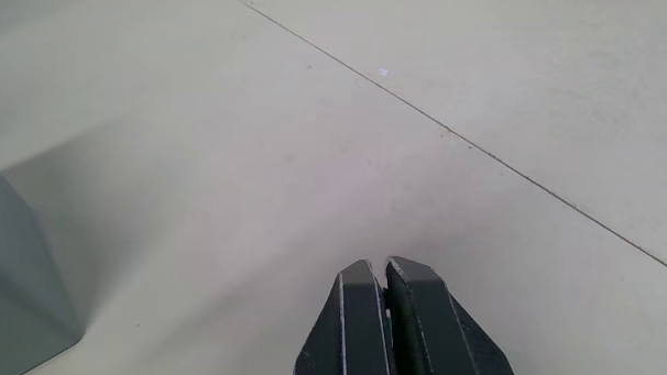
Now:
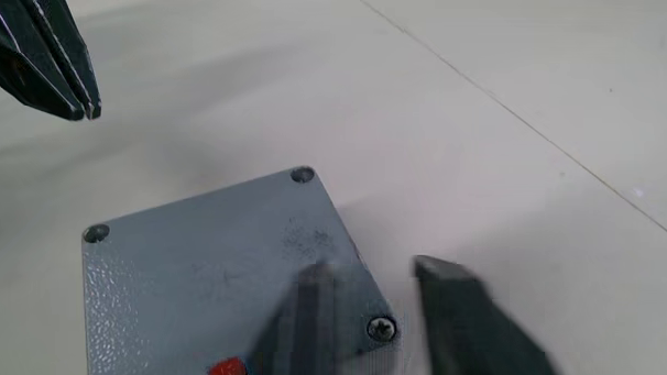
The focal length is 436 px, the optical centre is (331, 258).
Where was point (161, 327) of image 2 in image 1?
out of view
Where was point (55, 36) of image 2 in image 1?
out of view
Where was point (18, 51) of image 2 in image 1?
out of view
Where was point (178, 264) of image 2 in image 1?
out of view
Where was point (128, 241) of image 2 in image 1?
out of view
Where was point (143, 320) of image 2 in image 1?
out of view
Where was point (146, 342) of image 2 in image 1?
out of view
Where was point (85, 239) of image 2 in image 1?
out of view
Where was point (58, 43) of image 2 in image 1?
out of view
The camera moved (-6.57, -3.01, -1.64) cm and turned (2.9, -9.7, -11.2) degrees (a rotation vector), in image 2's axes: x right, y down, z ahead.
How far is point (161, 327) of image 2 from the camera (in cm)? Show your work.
Match in image 1: out of view, so can't triangulate
Depth by eye ≈ 11.6 cm
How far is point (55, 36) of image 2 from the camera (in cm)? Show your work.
Match in image 1: out of view, so can't triangulate
Depth by eye ≈ 10.5 cm
